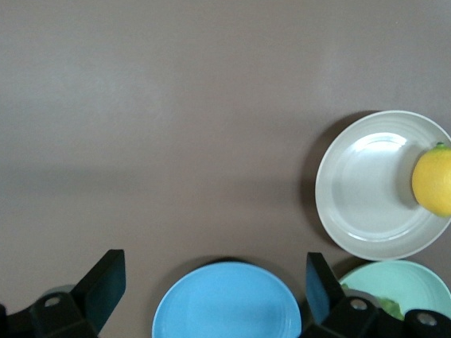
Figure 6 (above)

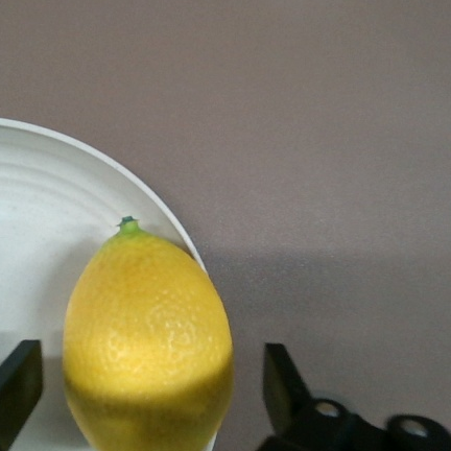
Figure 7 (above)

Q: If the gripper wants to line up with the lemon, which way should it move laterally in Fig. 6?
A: right
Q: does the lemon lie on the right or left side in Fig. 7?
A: left
